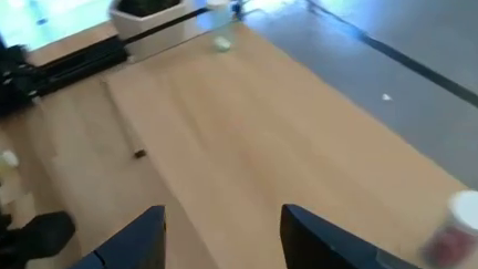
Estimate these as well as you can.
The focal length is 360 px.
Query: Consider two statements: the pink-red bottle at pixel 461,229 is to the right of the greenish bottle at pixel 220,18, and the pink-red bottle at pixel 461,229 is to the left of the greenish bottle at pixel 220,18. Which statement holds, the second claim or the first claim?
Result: the first claim
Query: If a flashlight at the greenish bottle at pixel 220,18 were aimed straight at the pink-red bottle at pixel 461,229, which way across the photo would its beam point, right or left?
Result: right
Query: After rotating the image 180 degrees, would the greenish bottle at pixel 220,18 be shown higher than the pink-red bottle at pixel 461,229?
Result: no
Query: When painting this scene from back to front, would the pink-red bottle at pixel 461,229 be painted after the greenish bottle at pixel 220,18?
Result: yes
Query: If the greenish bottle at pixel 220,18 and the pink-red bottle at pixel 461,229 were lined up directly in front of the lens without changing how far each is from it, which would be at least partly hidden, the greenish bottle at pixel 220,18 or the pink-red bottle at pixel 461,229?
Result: the greenish bottle
